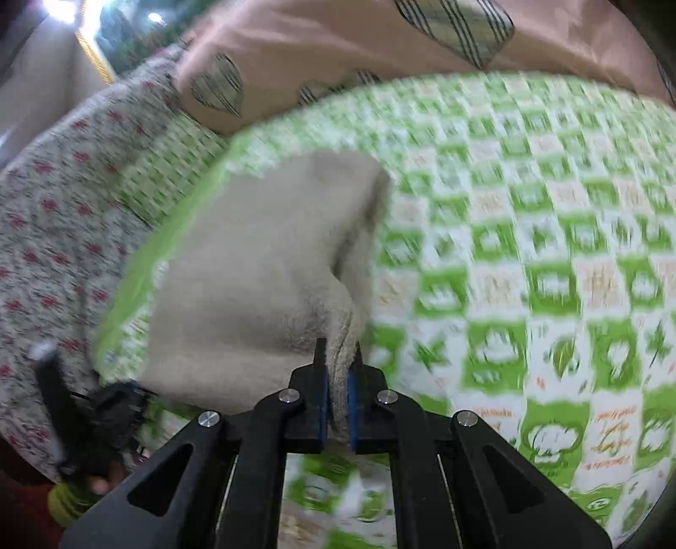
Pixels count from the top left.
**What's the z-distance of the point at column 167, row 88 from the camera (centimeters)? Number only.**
47.4

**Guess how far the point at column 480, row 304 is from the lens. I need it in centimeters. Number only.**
15.3

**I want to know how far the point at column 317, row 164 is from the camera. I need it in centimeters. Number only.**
25.3

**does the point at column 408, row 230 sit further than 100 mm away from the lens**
Yes

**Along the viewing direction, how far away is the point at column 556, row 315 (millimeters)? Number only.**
120

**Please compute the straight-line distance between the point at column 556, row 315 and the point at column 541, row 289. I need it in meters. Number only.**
0.022

